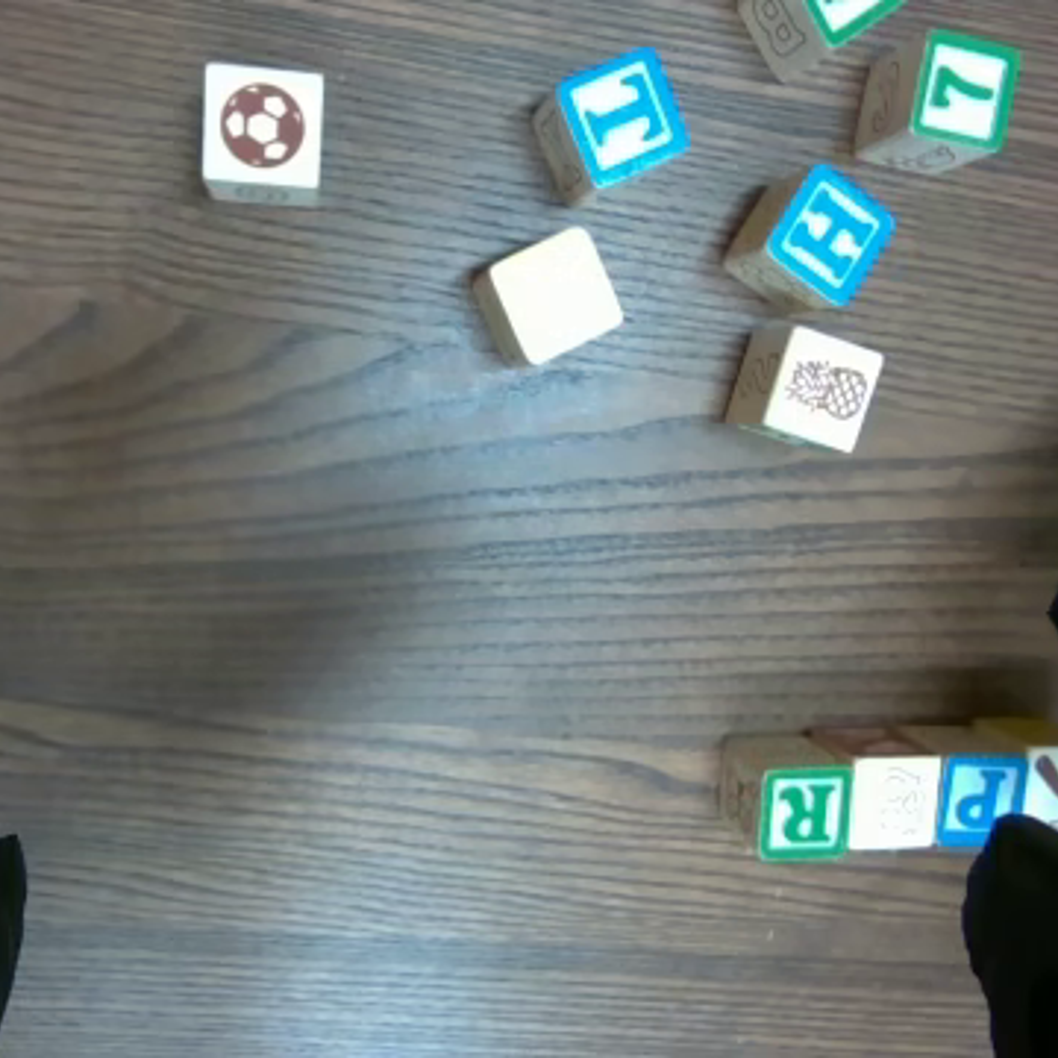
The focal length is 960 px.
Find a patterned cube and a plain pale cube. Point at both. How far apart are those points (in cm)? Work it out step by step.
Patterned cube: at (609, 121), depth ~ 26.0 cm
Plain pale cube: at (545, 289), depth ~ 26.4 cm
Difference across the image ~ 4.9 cm
Depth difference = 26.4 - 26.0 = 0.4 cm
Total distance = sqrt(difference across the image**2 + depth difference**2) = sqrt(4.9**2 + 0.4**2) = 4.9 cm
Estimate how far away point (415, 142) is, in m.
0.284
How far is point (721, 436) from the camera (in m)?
0.309
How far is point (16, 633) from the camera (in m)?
0.286
